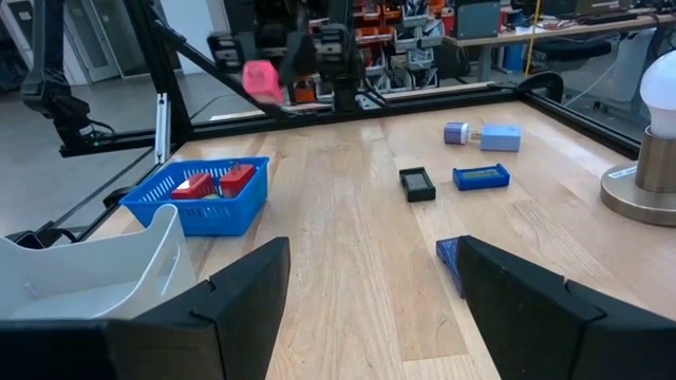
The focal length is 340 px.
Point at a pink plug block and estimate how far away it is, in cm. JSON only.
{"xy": [259, 74], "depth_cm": 38.2}
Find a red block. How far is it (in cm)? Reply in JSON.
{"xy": [238, 175], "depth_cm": 40.8}
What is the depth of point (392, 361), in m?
0.239
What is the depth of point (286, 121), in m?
0.726
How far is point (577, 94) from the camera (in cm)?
282.8
